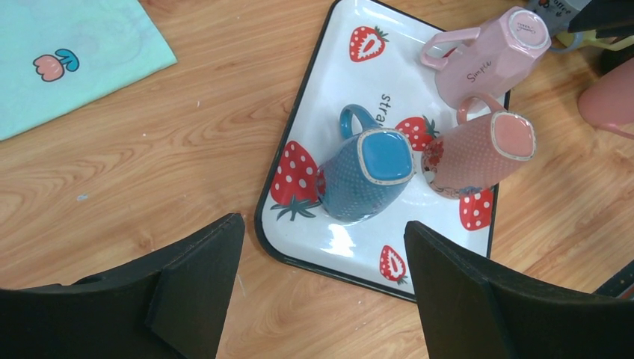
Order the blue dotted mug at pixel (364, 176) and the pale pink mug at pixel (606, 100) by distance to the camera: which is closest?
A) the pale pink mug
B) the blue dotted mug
B
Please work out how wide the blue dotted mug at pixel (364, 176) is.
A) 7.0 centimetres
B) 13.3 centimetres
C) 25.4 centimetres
A
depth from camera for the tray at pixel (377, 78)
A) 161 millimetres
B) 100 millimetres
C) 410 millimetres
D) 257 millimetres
C
